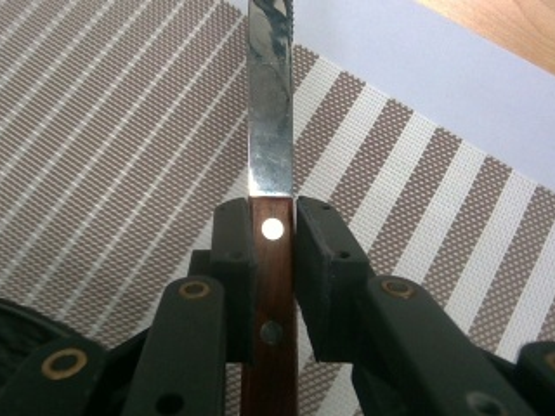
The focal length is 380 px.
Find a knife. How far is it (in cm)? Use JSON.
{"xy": [269, 375], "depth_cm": 8.7}
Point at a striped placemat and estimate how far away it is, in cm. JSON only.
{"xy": [58, 106], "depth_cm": 14.9}
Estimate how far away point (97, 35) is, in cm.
15.7
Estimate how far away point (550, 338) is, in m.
0.136
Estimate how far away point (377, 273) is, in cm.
13.9
